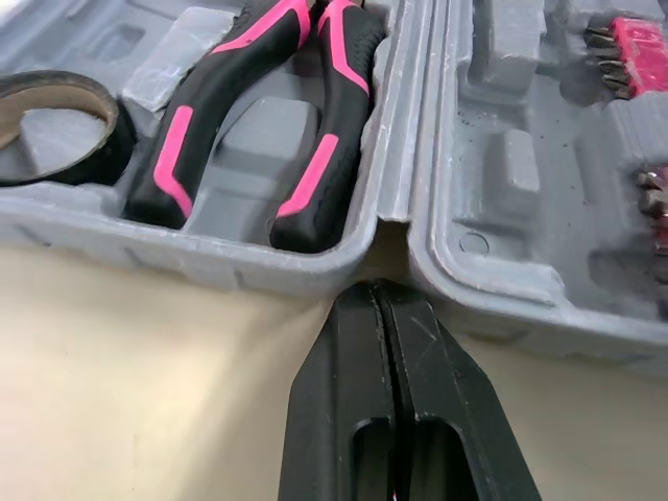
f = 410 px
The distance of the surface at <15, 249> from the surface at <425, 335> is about 9.8 centimeters.
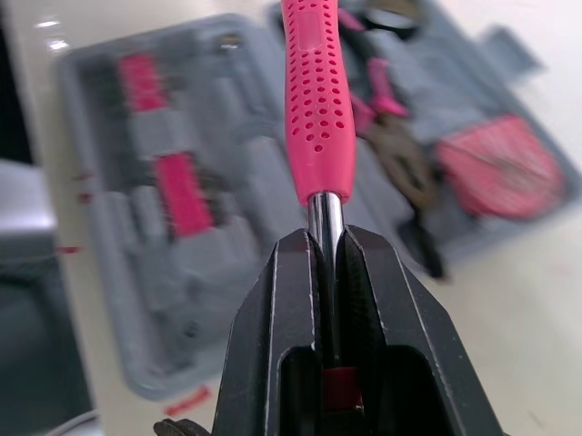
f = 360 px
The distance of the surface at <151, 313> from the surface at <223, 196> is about 6.4 centimeters.
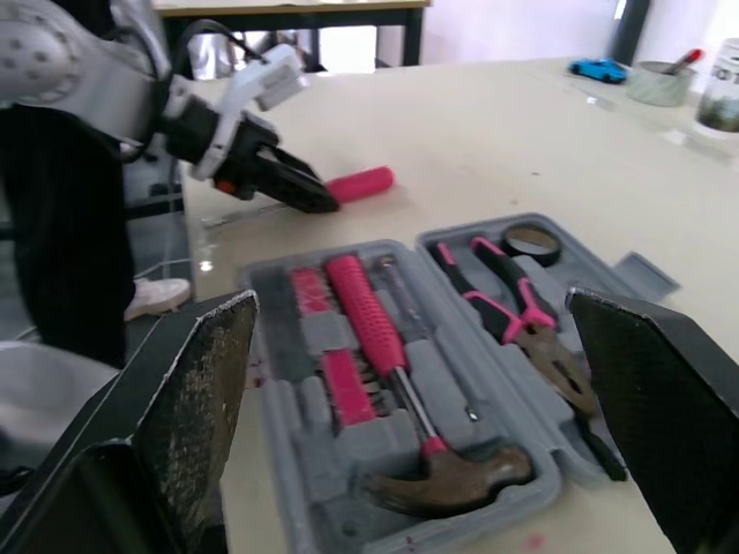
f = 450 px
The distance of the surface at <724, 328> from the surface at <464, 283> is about 17.4 centimeters.
